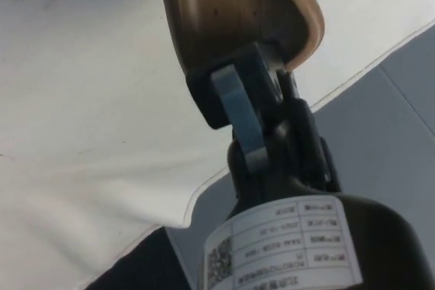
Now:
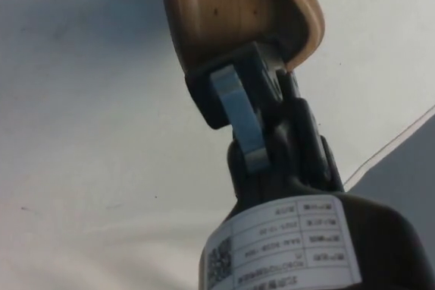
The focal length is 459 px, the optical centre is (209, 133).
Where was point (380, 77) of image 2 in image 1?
[341, 38]
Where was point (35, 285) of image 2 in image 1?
[8, 219]
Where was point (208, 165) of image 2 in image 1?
[179, 114]
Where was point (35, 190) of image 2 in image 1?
[14, 139]
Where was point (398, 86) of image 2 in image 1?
[355, 46]
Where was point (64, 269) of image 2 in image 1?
[35, 206]
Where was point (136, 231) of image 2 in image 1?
[106, 172]
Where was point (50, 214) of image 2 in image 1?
[27, 159]
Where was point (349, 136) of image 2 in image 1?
[307, 88]
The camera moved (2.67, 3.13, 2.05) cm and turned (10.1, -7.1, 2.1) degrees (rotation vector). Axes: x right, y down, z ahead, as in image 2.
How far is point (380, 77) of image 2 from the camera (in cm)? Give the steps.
In image 1: (341, 38)
Lens distortion: small
Corrected for the turn = (341, 38) rotated by (-10.1, 7.1, -2.1) degrees = (399, 112)
Disparity in y = 112 − 77 = 35 px
Pixels from centre = 112 − 133 = -21 px
Depth = (focal length × move down − pixels from centre × move ahead) ÷ disparity = (459 × 3.13 − (-21) × 2.05) ÷ 35 = (1436.67 − (-43.05)) ÷ 35 = 1479.72 ÷ 35 = 42.3 cm
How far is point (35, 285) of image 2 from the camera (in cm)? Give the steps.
In image 1: (8, 219)
Lens distortion: small
Corrected for the turn = (8, 219) rotated by (-10.1, 7.1, -2.1) degrees = (69, 307)
Disparity in x = 69 − 35 = 34 px
Pixels from centre = 69 − 209 = -140 px
Depth = (focal length × move right − pixels from centre × move ahead) ÷ disparity = (459 × 2.67 − (-140) × 2.05) ÷ 34 = (1225.53 − (-287)) ÷ 34 = 1512.53 ÷ 34 = 44.5 cm
